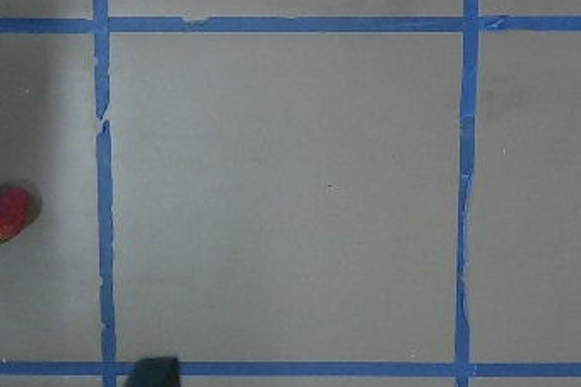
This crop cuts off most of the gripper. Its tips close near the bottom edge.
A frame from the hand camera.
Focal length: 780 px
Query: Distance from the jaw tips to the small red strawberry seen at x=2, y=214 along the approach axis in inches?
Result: 13.2 inches
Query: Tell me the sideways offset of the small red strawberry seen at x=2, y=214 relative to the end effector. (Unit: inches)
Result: left by 9.5 inches
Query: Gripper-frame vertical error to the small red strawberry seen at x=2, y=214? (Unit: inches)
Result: down by 2.3 inches
